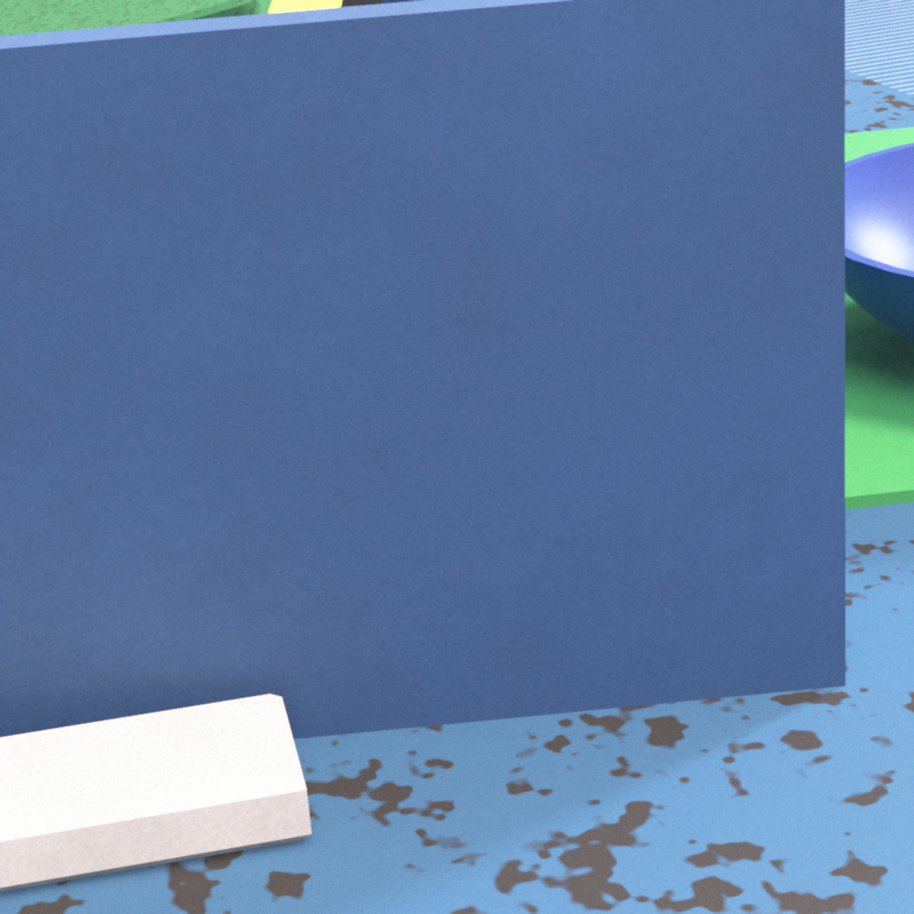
Q1. Which one is closer to the lens, the point at <876, 499> or the point at <36, 37>, in this image?
A1. point at <36, 37>

Q2. What is the depth value of the point at <359, 275> (mm)?
A2. 332

Q3. Is the gap between the camera and the point at <79, 62> smaller than 100 mm? Return a boolean.
A3. False

Q4. Quick one: depth of the point at <886, 408> (mm)?
A4. 471

